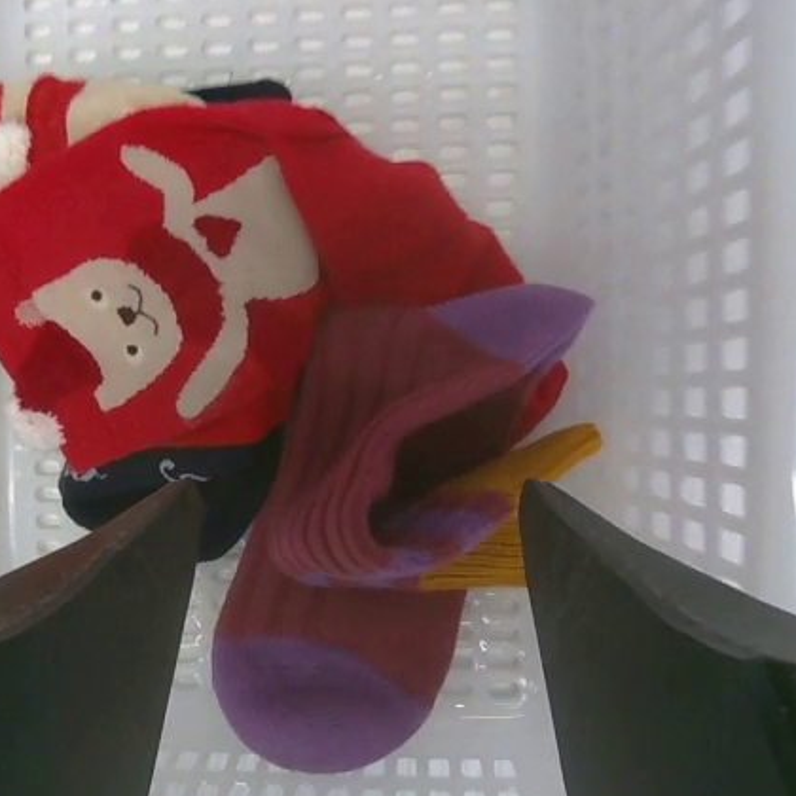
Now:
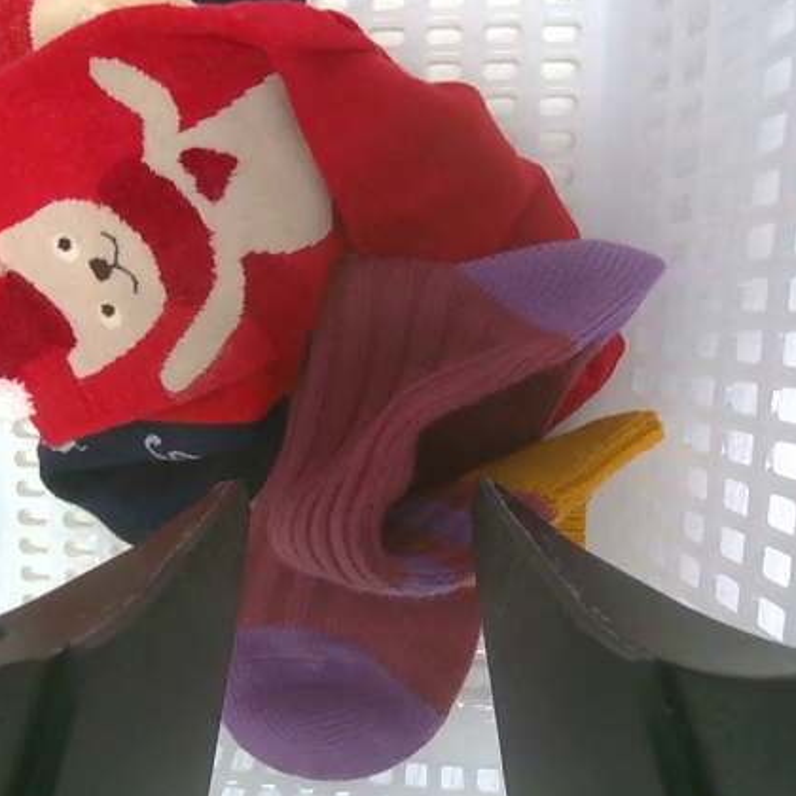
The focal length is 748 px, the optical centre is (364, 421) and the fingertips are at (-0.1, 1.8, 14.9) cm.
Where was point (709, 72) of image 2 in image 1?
[617, 149]
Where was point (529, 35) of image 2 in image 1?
[475, 123]
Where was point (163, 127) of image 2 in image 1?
[181, 200]
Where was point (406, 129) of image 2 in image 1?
[378, 198]
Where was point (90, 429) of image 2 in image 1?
[112, 455]
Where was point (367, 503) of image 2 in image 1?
[355, 508]
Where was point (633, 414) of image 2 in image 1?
[577, 426]
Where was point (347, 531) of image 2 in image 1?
[339, 536]
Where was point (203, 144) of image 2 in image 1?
[213, 213]
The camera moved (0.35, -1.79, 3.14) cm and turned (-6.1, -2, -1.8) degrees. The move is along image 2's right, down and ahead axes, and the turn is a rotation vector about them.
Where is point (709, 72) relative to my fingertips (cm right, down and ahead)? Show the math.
In image 1: (617, 149)
Lens distortion: small
With the camera's turn undone = (617, 149) rotated by (6.1, 2, 1.8) degrees = (669, 60)
Shift in x = 669 − 709 = -40 px
Pixels from centre = 669 − 364 = 305 px
Depth = (focal length × move right − pixels from centre × move ahead) / shift = (748 × 0.35 − 305 × 3.14) / (-40) = (261.8 − 957.7) / (-40) = -695.9 / (-40) = 17.4 cm
Right of the camera = (x − centre x) × depth / focal length = (709 − 364) × 17.4 / 748 = 8.0 cm
Down from the camera = (y − centre y) × depth / focal length = (72 − 421) × 17.4 / 748 = -8.1 cm
Offset = (right, down, depth) − fingertips = (8.0, -8.1, 17.4) − (-0.1, 1.8, 14.9) = (8.1, -9.9, 2.5) cm
Between the fingers? no
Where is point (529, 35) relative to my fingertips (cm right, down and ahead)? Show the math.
In image 1: (475, 123)
Lens distortion: small, but the shift is too small to rely on once the turn is undone
Estimated depth ≈ 20.8 cm
Right of the camera = (x − centre x) × depth / focal length = (529 − 364) × 20.8 / 748 = 4.6 cm
Down from the camera = (y − centre y) × depth / focal length = (35 − 421) × 20.8 / 748 = -10.7 cm
Offset = (right, down, depth) − fingertips = (4.6, -10.7, 20.8) − (-0.1, 1.8, 14.9) = (4.7, -12.5, 5.9) cm
Between the fingers? no
